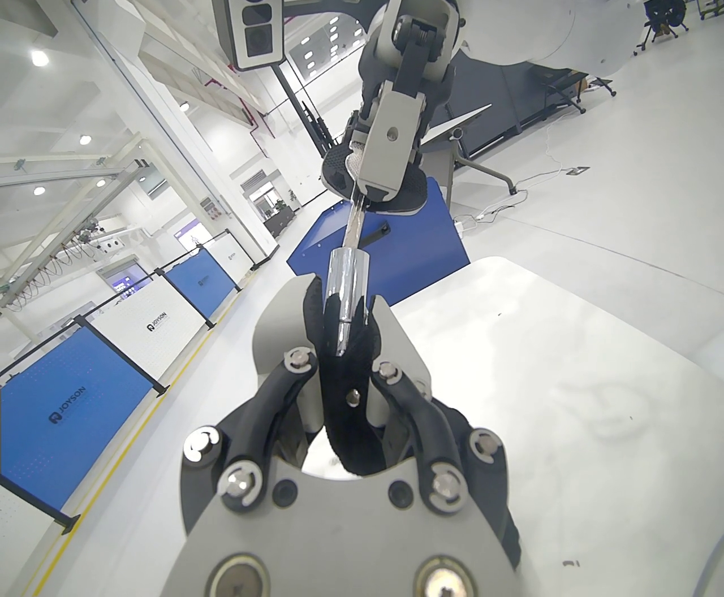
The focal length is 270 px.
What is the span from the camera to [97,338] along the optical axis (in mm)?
2691

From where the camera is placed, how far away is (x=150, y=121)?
425.7cm

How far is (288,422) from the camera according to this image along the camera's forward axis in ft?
0.259

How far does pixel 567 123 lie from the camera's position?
2.948 m

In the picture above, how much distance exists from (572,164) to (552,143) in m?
0.859

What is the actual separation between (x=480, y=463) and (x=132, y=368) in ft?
12.397

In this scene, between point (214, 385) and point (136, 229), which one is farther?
point (136, 229)

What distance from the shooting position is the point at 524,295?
45.2 cm

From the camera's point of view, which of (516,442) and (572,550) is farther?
(516,442)

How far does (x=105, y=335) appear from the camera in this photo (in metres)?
2.780

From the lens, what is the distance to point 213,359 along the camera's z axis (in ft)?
9.927

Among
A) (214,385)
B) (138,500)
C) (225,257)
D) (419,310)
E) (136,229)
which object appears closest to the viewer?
(419,310)

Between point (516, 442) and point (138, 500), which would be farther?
point (138, 500)

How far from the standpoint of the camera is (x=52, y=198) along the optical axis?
4.691 metres

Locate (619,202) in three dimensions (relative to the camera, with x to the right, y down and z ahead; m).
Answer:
(1.582, -0.587, 1.459)

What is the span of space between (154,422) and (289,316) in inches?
127.46

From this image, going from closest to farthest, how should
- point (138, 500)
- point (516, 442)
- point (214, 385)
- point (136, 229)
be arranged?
point (516, 442) → point (138, 500) → point (214, 385) → point (136, 229)

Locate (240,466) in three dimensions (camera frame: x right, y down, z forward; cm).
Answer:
(-2.5, 3.8, 6.2)

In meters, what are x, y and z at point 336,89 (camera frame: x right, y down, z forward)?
(-0.216, -4.866, 5.967)

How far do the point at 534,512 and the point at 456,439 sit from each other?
10.19 inches

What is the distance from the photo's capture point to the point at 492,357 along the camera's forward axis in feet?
1.283

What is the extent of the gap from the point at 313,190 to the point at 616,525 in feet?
26.474

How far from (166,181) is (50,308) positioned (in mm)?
3268
